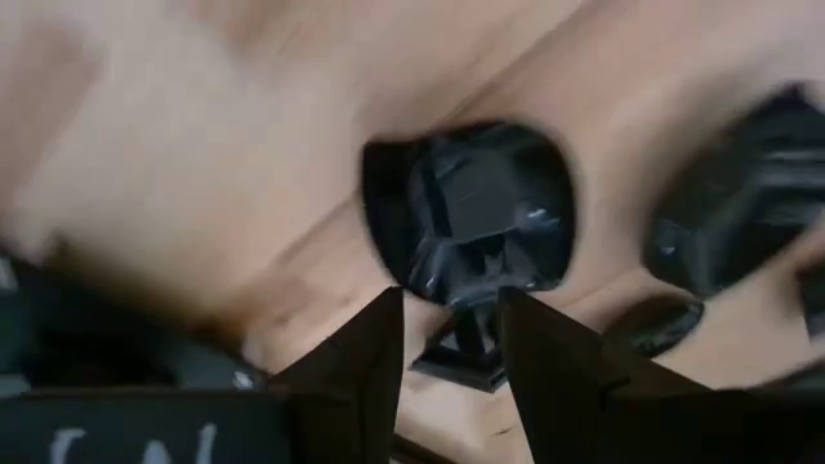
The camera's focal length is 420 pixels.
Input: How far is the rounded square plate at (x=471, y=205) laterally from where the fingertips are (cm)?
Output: 1.1 cm to the right
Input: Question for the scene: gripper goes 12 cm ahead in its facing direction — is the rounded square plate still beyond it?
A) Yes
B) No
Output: B
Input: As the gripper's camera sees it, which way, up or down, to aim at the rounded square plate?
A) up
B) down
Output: A
